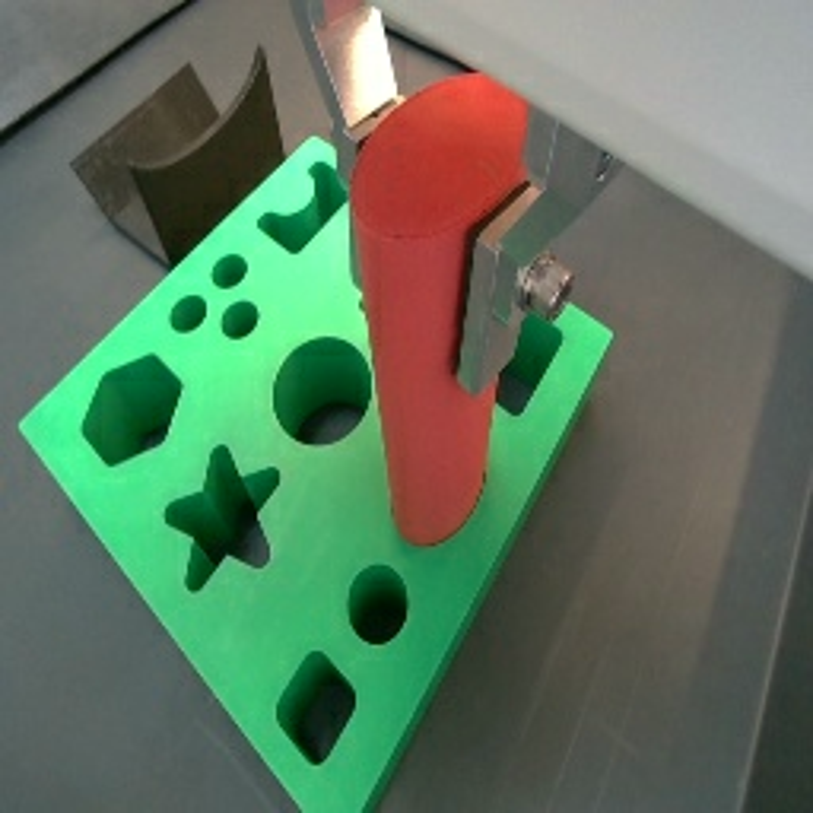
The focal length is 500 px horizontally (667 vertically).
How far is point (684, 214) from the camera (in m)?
0.374
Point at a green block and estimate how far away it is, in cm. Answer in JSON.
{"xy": [325, 636], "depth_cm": 21.0}
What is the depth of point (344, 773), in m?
0.189
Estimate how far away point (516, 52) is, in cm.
7.3
